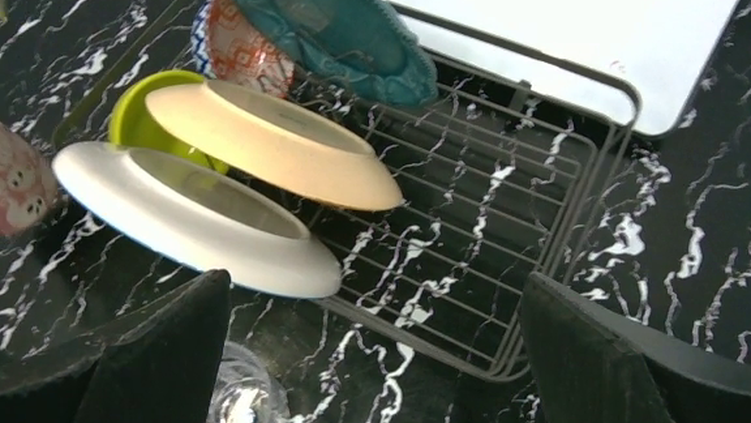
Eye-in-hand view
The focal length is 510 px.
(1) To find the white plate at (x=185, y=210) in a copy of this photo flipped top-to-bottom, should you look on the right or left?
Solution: left
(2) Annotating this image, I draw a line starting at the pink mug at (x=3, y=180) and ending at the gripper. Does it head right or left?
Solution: right
